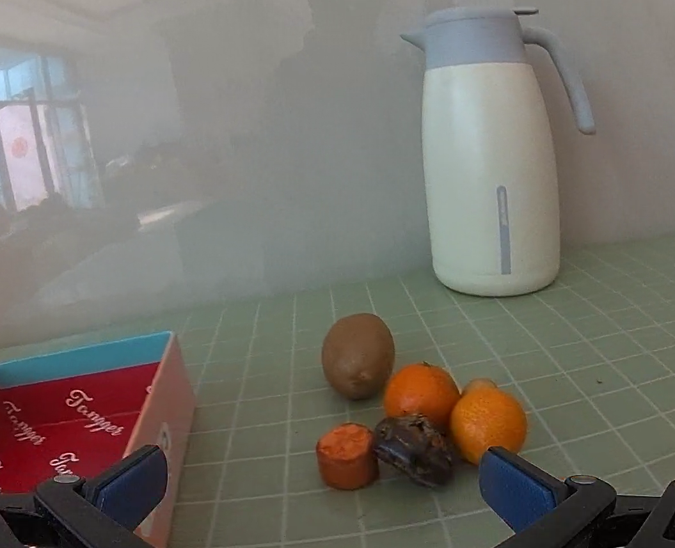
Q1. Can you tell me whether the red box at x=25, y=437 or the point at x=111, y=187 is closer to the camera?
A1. the red box at x=25, y=437

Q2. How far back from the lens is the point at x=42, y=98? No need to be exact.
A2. 45 cm

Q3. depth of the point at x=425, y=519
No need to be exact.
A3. 19 cm

